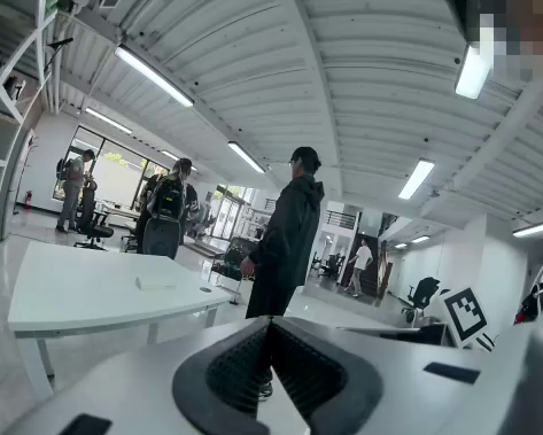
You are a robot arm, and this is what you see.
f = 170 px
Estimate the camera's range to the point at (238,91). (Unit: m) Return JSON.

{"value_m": 2.13}

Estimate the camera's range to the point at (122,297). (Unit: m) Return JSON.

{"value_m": 0.41}

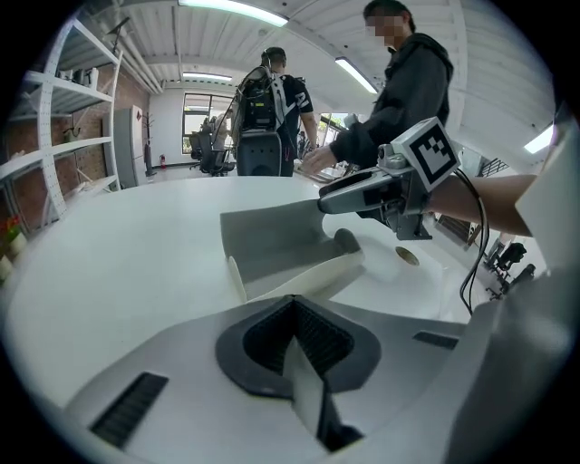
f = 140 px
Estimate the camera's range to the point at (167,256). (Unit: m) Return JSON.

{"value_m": 0.13}

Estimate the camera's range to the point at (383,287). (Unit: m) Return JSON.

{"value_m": 0.15}

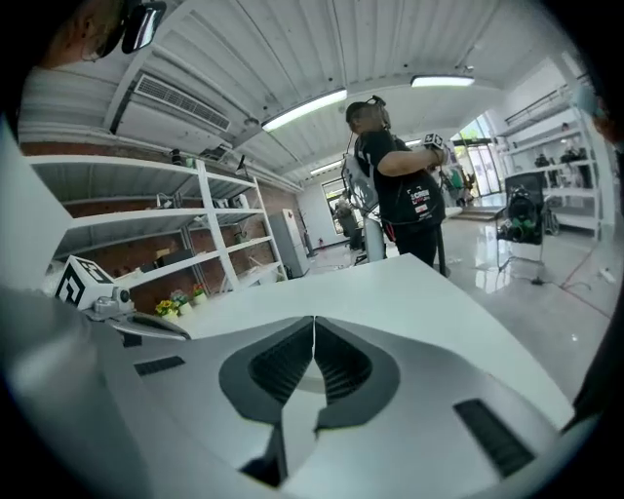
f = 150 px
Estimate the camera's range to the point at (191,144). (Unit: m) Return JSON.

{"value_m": 1.41}

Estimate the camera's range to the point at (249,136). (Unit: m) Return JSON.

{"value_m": 1.98}

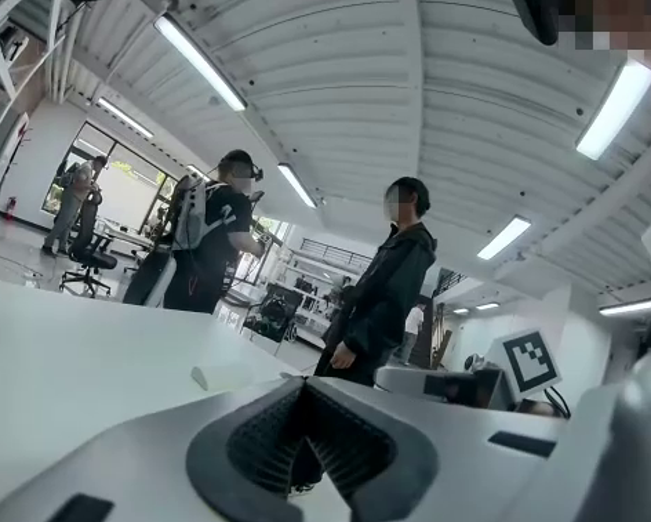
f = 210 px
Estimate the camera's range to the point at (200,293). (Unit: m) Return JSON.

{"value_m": 1.02}

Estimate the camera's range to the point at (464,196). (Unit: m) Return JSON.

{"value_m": 2.51}

